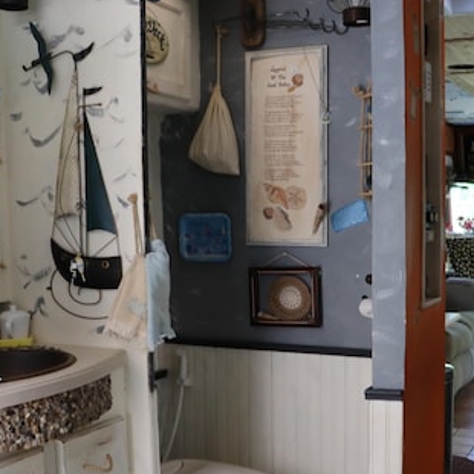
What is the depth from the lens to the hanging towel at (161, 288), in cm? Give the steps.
Opposite edges: (157, 239), (161, 344)
True size across the view ~ 31.6 cm
Size in pixels = sqrt((161 - 157)**2 + (344 - 239)**2) = 105 px
Focal length ~ 880 px
Distance from the camera = focal length * true size / size in pixels = 880 * 31.6 / 105 = 264.8 cm
